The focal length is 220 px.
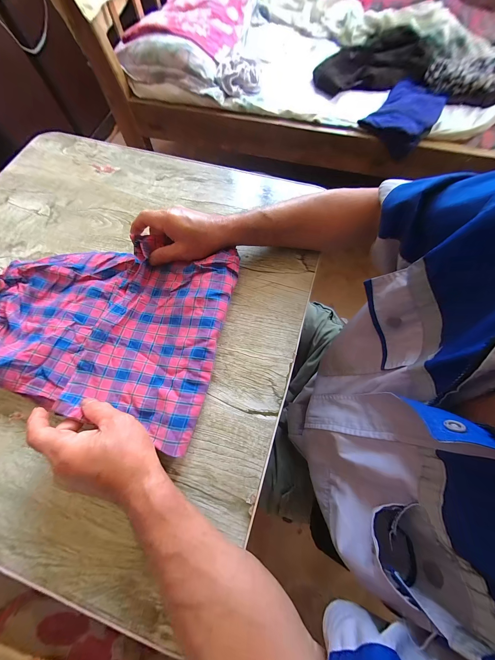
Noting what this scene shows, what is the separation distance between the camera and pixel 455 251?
220 mm

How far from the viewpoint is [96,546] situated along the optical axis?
0.242 meters

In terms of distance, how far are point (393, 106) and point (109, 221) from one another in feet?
3.214

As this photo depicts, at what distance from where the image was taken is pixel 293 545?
77.2 centimetres

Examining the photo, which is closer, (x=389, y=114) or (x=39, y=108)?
(x=389, y=114)

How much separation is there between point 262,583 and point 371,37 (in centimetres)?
164.7

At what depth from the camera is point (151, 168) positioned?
0.460 meters

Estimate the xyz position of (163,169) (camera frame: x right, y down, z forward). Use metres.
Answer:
(-0.175, -0.334, 0.458)

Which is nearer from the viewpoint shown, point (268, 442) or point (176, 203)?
point (268, 442)

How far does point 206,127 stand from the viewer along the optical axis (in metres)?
0.850

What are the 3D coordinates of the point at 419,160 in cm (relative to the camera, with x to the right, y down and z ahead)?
(59.2, -58.4, 76.0)

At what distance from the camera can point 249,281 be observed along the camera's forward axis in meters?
0.359

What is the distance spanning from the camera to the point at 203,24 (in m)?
0.808

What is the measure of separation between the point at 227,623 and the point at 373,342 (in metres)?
0.318

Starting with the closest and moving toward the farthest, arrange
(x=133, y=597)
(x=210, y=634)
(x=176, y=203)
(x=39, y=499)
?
(x=210, y=634) → (x=133, y=597) → (x=39, y=499) → (x=176, y=203)

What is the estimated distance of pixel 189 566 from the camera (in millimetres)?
189

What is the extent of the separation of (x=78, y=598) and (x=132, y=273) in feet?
1.216

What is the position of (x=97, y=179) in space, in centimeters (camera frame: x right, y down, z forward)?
(-30.7, -30.8, 45.0)

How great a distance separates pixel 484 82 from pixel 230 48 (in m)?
0.907

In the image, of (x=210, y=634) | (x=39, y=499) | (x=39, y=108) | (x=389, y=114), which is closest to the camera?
(x=210, y=634)

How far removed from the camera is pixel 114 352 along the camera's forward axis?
295 mm

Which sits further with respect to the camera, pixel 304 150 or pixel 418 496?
pixel 304 150

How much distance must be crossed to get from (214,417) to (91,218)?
0.425 m
